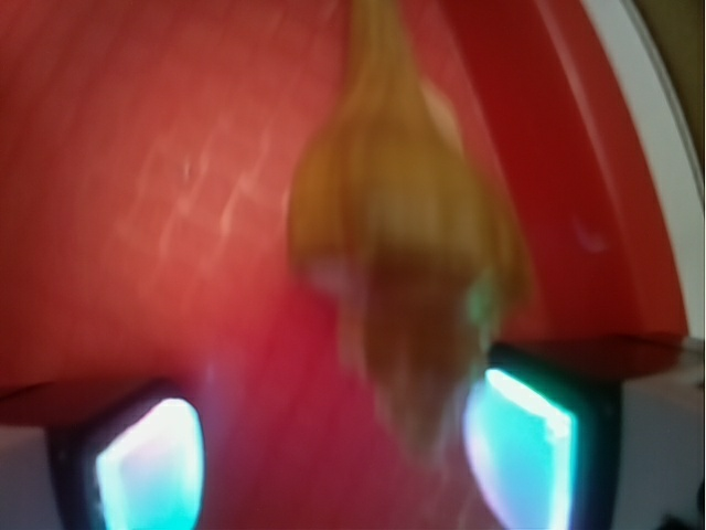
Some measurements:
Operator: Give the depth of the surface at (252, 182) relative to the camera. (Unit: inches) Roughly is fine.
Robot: 3
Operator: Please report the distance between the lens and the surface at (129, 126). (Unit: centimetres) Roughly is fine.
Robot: 7
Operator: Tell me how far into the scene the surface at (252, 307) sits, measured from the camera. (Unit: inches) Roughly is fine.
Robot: 3
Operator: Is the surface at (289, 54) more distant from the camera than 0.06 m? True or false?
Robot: True
